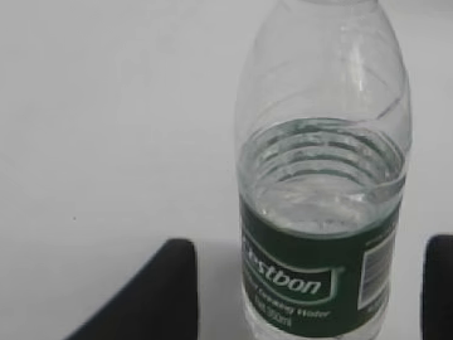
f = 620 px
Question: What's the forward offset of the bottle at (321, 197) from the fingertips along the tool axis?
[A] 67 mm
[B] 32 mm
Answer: A

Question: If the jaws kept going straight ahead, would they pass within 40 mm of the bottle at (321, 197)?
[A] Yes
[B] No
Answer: A

